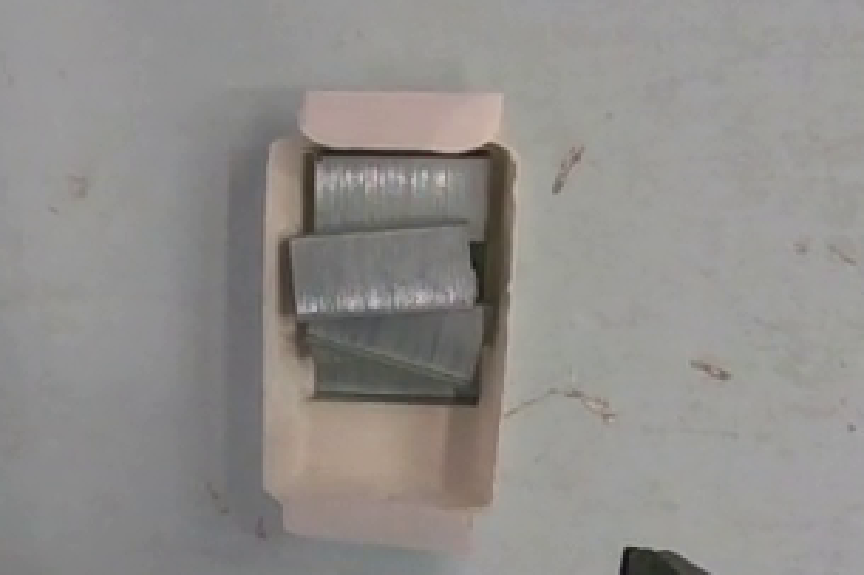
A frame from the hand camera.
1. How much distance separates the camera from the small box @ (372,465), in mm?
roughly 194 mm
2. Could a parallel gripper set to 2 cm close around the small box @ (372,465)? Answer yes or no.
no
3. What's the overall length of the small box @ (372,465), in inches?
roughly 2.6 in
